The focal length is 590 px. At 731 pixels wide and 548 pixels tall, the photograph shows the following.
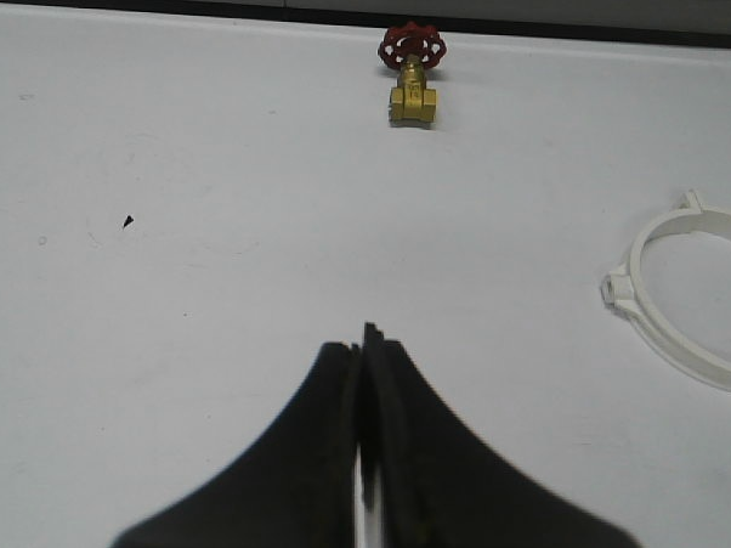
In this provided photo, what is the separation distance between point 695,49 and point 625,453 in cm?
40.1

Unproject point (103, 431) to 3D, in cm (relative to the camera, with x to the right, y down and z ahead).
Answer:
(-13.5, 8.1, 31.3)

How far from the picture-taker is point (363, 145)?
1.453 feet

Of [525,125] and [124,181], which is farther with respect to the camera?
[525,125]

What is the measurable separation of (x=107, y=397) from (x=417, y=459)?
288mm

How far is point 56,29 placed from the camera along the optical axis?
0.497 m

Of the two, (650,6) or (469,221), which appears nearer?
(469,221)

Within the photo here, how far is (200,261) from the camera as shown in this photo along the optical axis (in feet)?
1.230

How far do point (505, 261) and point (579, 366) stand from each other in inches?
3.14

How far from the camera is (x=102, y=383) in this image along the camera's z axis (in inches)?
12.87

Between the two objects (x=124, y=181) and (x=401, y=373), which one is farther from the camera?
(x=124, y=181)

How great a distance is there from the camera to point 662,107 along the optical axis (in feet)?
1.599

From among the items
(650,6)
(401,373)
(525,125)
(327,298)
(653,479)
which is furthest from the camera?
(650,6)

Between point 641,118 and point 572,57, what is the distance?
0.087 metres

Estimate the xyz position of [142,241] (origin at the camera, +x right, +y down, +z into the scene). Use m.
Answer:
(-0.143, -0.021, 0.381)

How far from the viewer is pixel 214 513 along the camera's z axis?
6.4 centimetres

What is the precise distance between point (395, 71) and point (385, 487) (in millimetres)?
461

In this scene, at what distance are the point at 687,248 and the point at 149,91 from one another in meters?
0.409

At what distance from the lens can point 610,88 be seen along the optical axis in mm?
498

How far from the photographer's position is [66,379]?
327 millimetres

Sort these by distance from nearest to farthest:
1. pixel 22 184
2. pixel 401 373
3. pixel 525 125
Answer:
pixel 401 373
pixel 22 184
pixel 525 125

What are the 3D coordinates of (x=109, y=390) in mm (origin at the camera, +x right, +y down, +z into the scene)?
(-138, 63, 325)

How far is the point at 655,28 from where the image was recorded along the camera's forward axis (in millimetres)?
544
